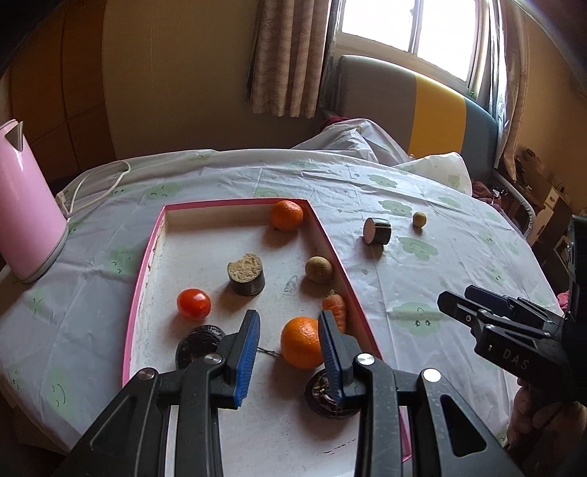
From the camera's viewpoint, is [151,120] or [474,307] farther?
[151,120]

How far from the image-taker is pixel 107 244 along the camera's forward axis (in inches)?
9.17

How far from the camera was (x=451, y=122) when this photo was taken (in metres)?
0.82

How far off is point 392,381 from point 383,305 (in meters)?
0.17

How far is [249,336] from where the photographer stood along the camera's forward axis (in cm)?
9.6

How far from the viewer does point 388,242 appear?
27.2 cm

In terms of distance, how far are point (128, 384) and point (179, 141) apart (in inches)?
57.36

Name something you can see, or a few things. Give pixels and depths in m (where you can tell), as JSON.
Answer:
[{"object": "small brown round fruit", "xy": [319, 269], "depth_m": 0.216}, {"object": "cut dark cylinder", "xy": [245, 275], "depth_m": 0.196}, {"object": "large orange", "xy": [301, 341], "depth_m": 0.148}, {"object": "pink-rimmed tray", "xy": [144, 265], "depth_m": 0.182}, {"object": "tomato", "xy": [193, 304], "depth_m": 0.169}, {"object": "carrot", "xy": [335, 305]}]

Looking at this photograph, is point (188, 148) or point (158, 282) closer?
point (158, 282)

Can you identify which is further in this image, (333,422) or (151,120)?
(151,120)

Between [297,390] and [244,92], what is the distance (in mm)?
1282

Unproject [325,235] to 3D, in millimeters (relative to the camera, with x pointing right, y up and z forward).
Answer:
(39, 22, 240)

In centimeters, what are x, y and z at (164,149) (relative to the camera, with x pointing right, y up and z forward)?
(-79.9, 68.6, 117.9)

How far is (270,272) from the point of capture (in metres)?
0.23

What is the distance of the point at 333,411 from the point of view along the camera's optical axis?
125 millimetres

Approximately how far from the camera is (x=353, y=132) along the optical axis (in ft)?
2.18

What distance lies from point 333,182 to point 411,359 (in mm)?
312

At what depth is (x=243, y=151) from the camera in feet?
1.31
